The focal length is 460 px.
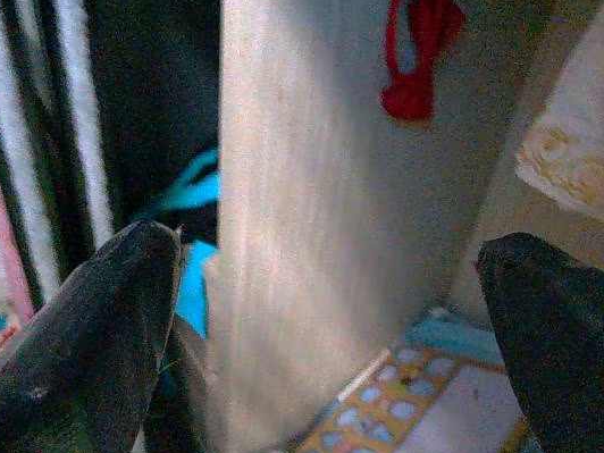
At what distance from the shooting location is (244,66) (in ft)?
1.043

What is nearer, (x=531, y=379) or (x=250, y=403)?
(x=531, y=379)

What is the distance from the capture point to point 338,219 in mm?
442

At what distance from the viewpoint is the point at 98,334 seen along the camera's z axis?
0.203 feet

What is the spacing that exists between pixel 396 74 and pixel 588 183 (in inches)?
6.58

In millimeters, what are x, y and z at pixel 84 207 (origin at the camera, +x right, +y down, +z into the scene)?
(-133, -12, 280)

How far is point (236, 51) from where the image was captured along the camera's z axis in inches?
12.29

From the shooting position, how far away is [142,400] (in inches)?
3.09

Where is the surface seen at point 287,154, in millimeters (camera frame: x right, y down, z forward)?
(-12, -57, 371)

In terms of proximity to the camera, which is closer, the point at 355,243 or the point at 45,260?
the point at 45,260

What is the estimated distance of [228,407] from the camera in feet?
1.611

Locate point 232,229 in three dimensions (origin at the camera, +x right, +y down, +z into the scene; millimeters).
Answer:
(-59, 3, 391)

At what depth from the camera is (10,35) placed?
224 mm

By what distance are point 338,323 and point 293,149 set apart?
0.244m

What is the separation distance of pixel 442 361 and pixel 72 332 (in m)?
0.569

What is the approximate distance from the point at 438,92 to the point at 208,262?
27.0 centimetres

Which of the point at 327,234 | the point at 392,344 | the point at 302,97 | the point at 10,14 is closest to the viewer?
the point at 10,14

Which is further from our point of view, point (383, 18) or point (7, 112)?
point (383, 18)

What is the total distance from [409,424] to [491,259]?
47.6cm

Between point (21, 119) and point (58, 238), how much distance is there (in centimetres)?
7.6

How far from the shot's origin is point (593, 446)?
0.219 feet

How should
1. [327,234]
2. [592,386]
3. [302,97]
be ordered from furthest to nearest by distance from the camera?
[327,234] > [302,97] > [592,386]

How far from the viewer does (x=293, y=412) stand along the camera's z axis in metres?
0.571
